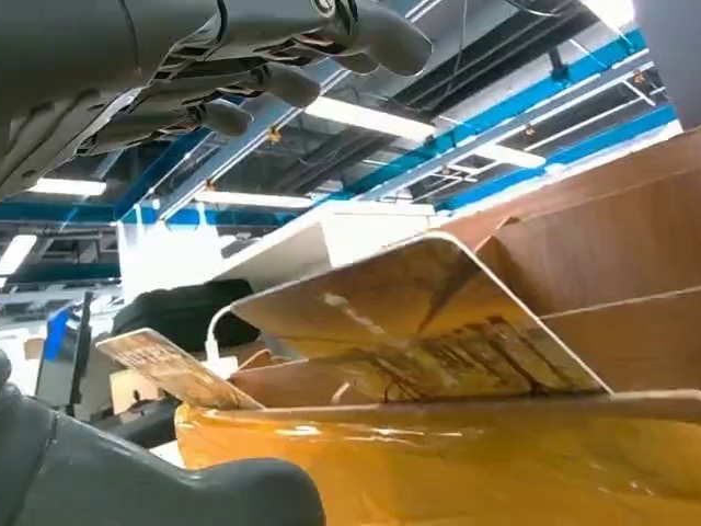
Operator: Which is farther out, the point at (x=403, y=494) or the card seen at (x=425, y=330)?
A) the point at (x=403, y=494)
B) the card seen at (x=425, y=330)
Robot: A)
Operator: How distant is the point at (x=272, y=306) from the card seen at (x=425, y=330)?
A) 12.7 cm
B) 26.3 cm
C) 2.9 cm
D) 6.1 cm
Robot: C)
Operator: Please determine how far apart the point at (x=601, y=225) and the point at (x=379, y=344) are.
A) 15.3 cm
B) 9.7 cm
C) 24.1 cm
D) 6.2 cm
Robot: A)
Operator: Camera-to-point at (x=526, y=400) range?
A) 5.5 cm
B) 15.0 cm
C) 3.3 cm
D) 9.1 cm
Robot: D)
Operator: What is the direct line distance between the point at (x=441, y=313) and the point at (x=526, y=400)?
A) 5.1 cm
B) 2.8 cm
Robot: B)
